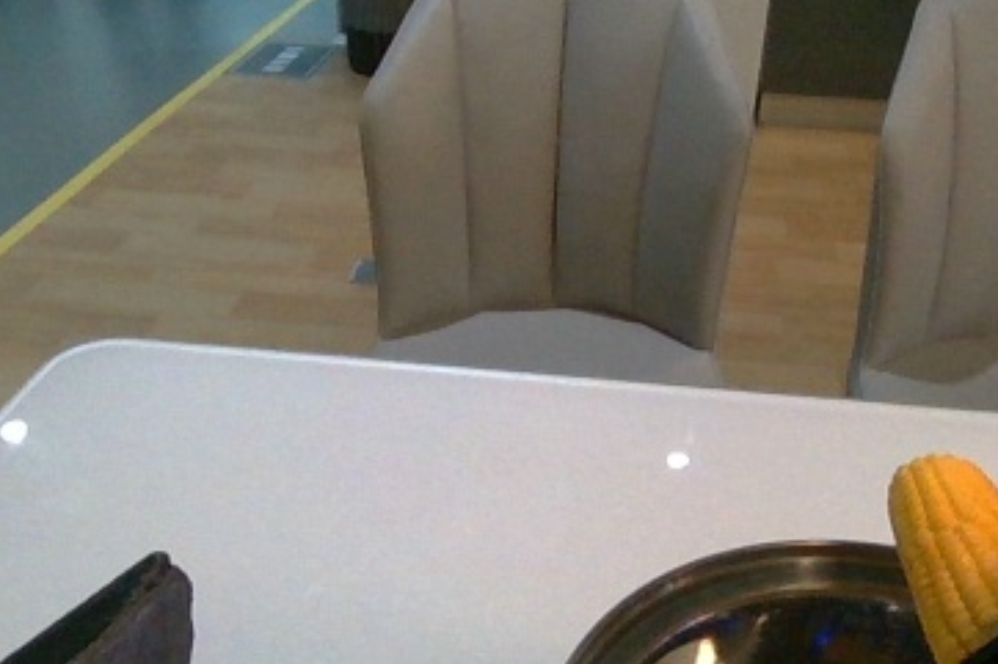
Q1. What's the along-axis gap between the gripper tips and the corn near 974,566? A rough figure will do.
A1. 0.18m

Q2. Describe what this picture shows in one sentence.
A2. A white table with a shiny metal pan or dish and a yellow corn cob at its right, a dark object at the lower left, and two beige-grey chairs behind it on a wood-look floor.

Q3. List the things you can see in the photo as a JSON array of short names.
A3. ["white table", "corn cob", "round metal pan or dish", "dark object at lower left", "two beige-grey chairs", "wood-look floor", "yellow floor line"]

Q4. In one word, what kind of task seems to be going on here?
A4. Pick-and-place

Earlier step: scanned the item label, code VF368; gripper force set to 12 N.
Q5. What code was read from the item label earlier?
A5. The code was VF368.

